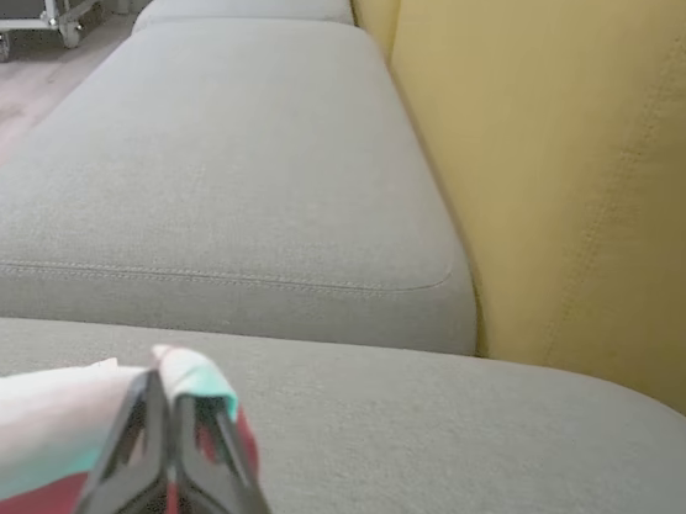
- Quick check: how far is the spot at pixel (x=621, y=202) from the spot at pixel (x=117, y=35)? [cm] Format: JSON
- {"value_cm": 283.5}
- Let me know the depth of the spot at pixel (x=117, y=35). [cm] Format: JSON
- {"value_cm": 285.4}
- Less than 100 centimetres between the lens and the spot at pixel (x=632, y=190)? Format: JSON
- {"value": true}
